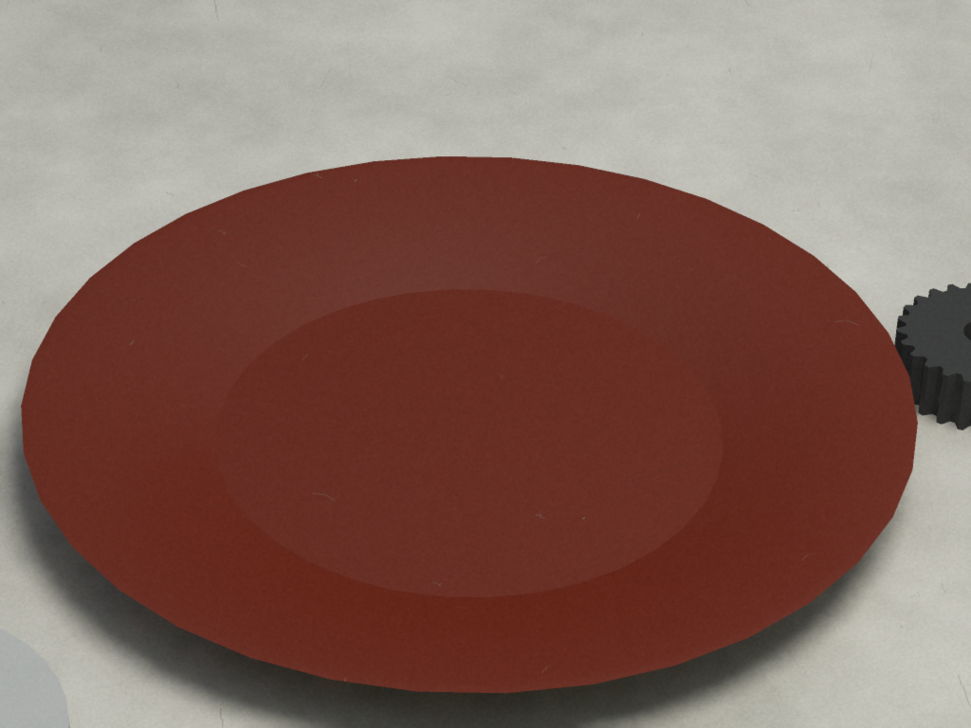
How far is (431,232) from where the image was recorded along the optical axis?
845 millimetres

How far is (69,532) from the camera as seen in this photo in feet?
2.358

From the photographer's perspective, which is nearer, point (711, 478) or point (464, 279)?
point (711, 478)

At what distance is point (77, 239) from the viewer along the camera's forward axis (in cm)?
85.9

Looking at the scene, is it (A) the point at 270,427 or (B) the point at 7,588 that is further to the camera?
(A) the point at 270,427

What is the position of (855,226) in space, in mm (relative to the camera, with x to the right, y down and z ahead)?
(113, -42, 871)

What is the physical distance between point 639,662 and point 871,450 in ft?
0.355

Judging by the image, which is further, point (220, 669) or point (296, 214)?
point (296, 214)

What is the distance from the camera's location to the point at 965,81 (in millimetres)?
943

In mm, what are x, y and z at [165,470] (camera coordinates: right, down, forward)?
(-84, 28, 754)

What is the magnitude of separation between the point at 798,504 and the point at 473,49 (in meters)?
0.270

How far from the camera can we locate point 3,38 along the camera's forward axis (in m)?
0.957

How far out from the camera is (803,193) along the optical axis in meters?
0.886

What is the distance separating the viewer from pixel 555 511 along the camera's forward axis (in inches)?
29.55

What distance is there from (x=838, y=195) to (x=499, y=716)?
25.9 centimetres

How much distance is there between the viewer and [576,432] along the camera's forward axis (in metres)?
0.778

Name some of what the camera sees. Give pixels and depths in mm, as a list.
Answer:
- plate (468, 425): 780 mm

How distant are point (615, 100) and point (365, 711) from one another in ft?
0.985
